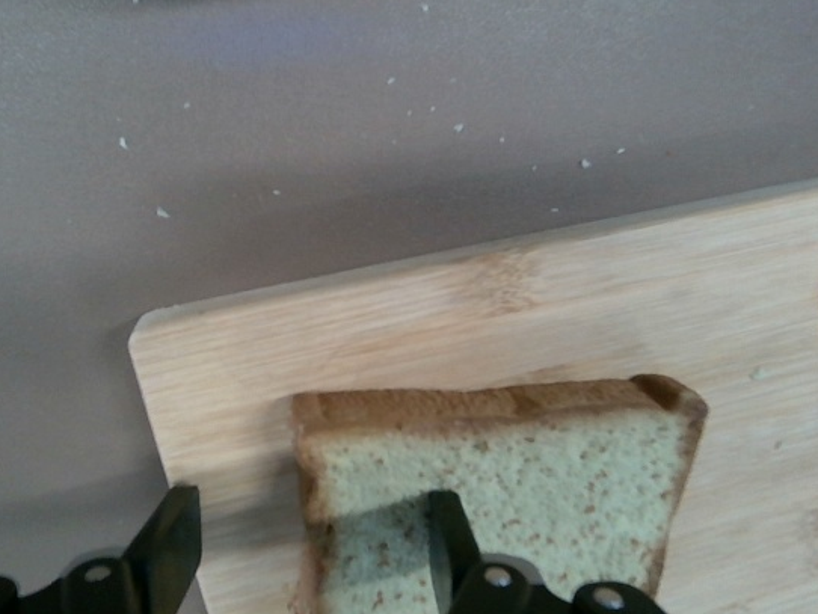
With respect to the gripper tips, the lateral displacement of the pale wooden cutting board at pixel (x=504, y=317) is 5 centimeters right.
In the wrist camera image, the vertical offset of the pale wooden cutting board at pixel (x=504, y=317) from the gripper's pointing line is 6 centimeters up.
